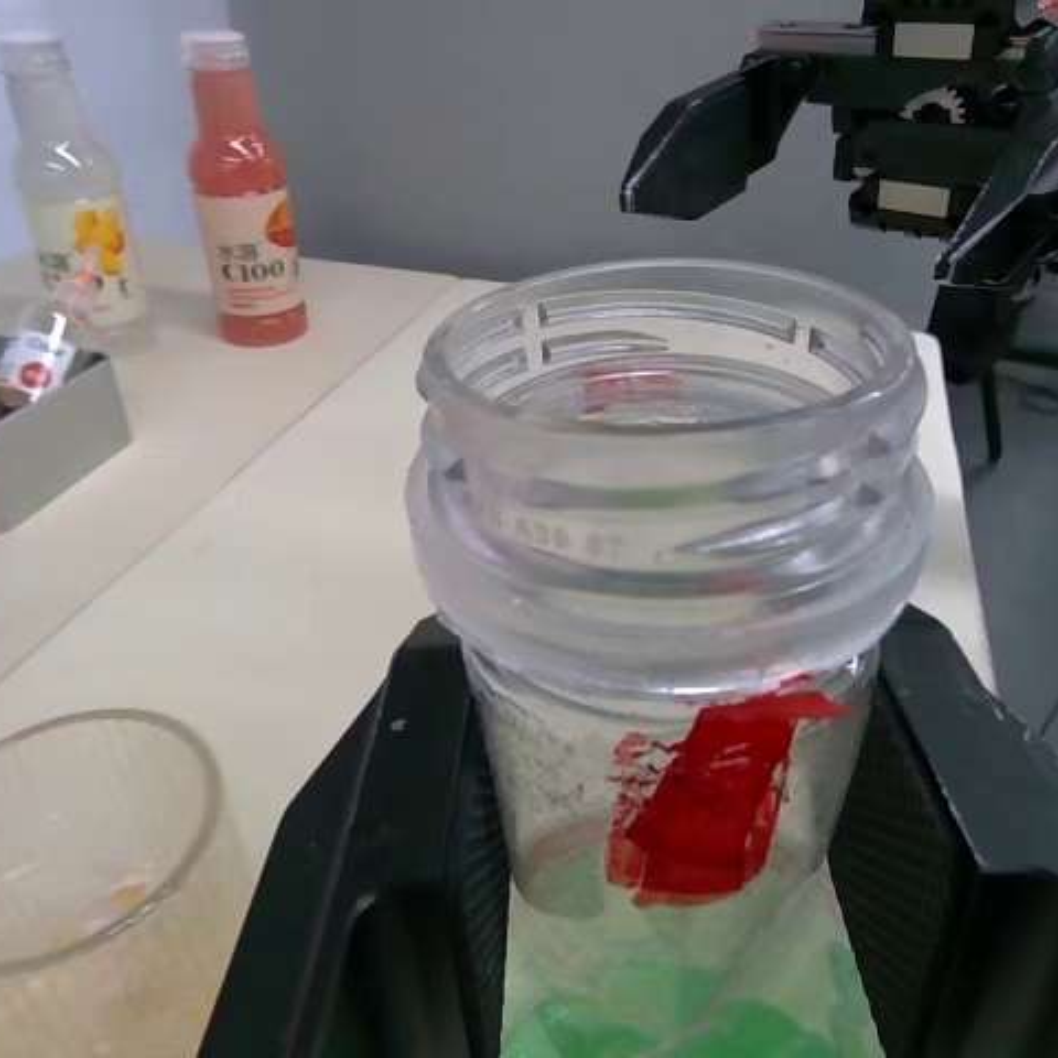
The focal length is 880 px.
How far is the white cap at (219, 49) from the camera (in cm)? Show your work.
True span ≈ 4.0 cm
Endpoints: (181, 49), (247, 49)
Span in pixels = 247 − 181 = 66 px
Depth = focal length × true span / span in pixels = 880 × 4.0 / 66 = 53.3 cm
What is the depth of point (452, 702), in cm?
6.9
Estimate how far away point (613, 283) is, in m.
0.07
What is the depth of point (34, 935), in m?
0.21
